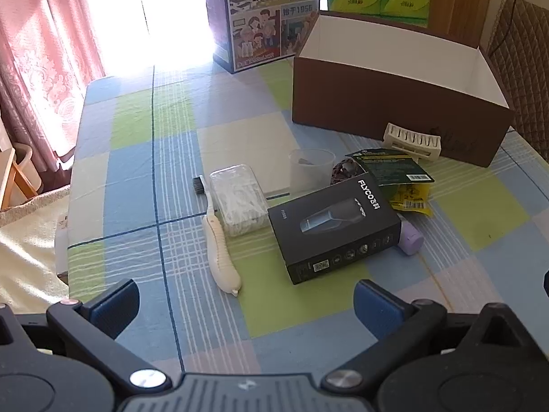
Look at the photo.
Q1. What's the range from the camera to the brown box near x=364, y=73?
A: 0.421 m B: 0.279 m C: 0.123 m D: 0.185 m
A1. A

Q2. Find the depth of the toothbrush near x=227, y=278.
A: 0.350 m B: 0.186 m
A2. A

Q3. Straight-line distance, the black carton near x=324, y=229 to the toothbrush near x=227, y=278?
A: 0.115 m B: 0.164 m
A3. A

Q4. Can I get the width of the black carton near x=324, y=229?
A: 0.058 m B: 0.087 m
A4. B

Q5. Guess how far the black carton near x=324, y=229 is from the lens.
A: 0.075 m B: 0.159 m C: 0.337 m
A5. C

